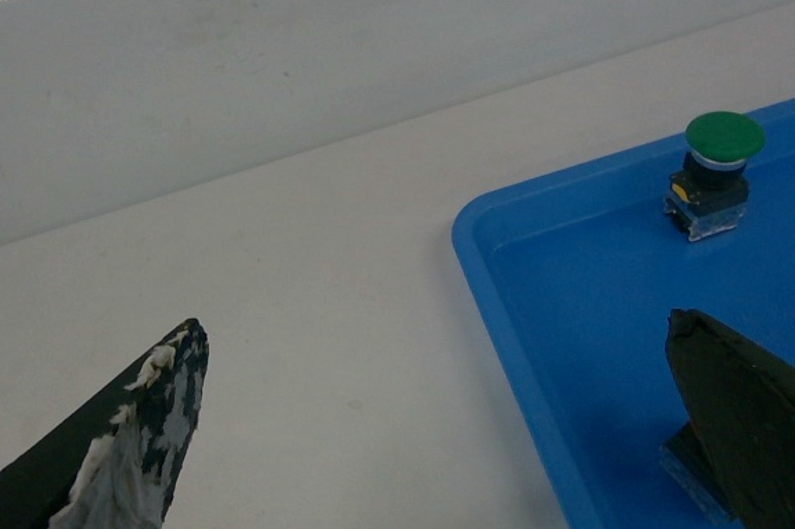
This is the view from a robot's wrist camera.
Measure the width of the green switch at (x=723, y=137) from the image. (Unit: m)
0.039

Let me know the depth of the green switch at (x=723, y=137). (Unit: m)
0.305

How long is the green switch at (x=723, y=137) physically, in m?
0.080

